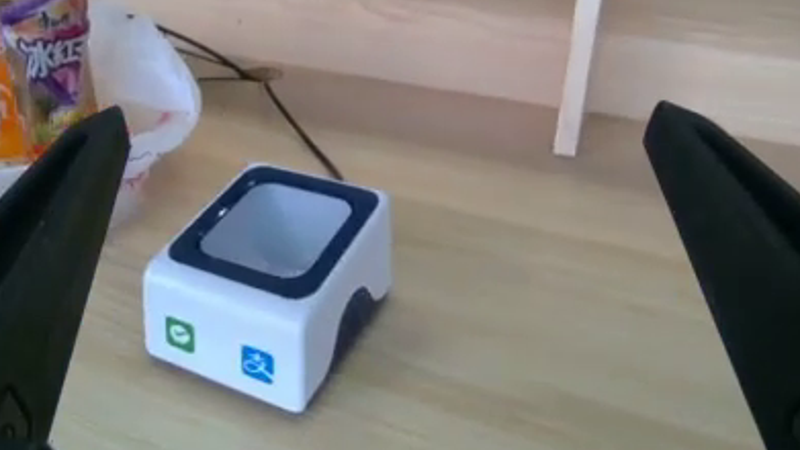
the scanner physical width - 112 millimetres.
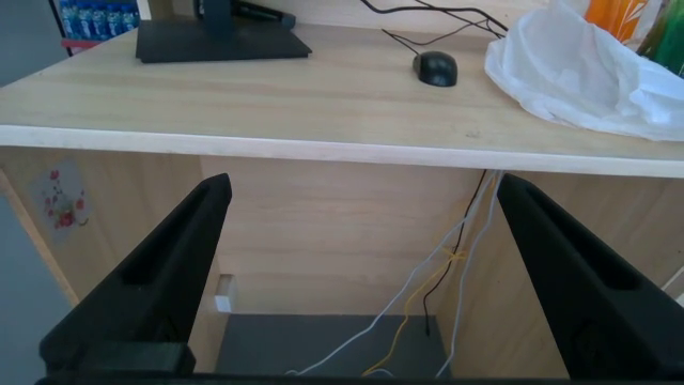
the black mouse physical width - 57 millimetres.
